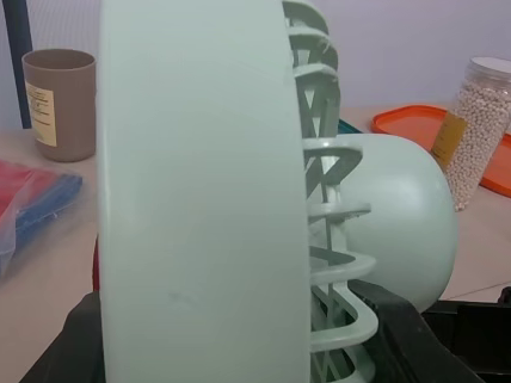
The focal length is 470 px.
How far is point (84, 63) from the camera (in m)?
0.47
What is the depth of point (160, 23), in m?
0.06
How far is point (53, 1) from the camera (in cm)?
57.8
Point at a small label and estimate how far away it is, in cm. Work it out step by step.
Pixel: (41, 98)
Opposite edges: (39, 89), (44, 143)
Span in pixels = √((44 - 39)² + (143 - 89)²) = 54 px
Real span ≈ 5.3 cm
Distance from the camera = focal length · real span / span in pixels = 470 · 5.3 / 54 = 46.1 cm
